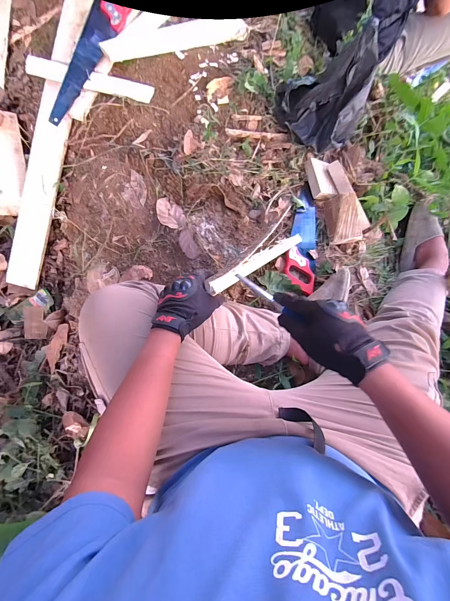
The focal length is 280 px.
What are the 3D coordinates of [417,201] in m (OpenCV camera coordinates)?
(0.653, -0.336, 0.936)

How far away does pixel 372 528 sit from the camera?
252 millimetres

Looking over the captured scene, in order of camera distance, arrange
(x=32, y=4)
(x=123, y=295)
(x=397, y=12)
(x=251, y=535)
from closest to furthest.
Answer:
(x=251, y=535) < (x=123, y=295) < (x=32, y=4) < (x=397, y=12)

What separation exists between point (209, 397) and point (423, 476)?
1.017ft

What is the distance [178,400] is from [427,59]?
1.668m

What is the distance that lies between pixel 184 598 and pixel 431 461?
31.5 centimetres

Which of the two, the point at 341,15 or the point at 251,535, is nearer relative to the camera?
the point at 251,535

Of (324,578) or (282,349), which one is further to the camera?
(282,349)

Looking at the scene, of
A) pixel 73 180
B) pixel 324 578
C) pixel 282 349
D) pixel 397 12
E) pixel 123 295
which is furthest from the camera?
pixel 397 12

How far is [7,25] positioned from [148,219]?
2.806 feet

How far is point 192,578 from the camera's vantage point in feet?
0.610

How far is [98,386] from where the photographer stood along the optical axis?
476mm

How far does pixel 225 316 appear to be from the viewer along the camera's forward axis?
58.3 cm

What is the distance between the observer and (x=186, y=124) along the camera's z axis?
804mm

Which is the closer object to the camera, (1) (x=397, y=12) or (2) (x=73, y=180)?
(2) (x=73, y=180)

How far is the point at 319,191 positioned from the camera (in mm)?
862

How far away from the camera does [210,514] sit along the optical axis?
0.797ft

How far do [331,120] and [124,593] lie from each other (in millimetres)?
1089

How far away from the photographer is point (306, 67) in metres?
1.069

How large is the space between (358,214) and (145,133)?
65.8 cm

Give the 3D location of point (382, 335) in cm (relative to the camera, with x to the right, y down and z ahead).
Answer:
(35.5, 7.9, 62.1)

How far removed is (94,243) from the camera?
0.706 m

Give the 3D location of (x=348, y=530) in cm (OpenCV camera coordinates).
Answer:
(11.2, 20.8, 24.9)
